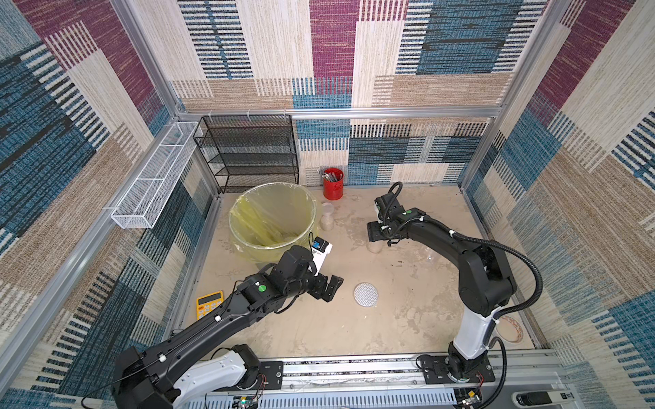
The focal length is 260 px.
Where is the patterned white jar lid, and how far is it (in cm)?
(365, 294), 89.3 cm
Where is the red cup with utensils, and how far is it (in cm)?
(333, 178), 105.8 cm
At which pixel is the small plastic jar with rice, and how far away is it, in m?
(326, 222), 1.042 m
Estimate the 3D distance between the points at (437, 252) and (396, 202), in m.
0.203
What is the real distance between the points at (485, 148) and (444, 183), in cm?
24.1
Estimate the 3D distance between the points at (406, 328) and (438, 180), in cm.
73.2
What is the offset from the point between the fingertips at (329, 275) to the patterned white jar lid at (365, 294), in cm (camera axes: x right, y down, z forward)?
12.4, 10.0, 13.5
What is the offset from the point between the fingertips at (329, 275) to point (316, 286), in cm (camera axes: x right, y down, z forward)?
-3.4, 0.5, -9.8
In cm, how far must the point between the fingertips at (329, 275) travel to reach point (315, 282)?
10.5
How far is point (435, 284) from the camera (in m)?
0.927
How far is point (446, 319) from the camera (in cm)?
85.1
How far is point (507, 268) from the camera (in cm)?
51.8
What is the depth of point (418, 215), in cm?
68.4
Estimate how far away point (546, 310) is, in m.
0.814
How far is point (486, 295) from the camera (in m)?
0.505
